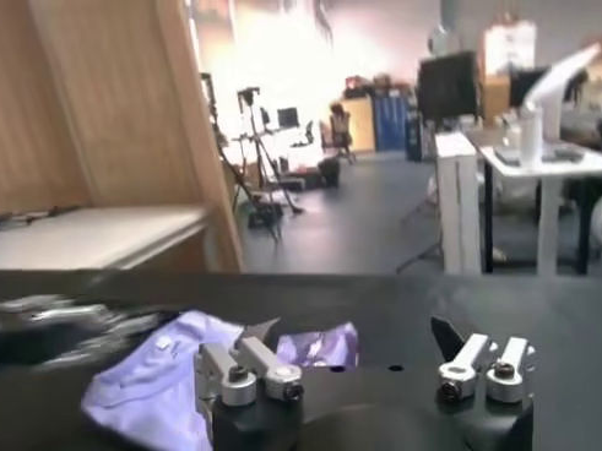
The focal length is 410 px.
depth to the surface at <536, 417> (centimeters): 34
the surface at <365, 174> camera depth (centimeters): 579
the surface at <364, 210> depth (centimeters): 409
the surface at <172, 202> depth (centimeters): 175
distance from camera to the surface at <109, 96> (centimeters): 168
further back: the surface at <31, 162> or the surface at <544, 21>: surface at <544, 21>
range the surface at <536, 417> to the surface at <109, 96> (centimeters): 179
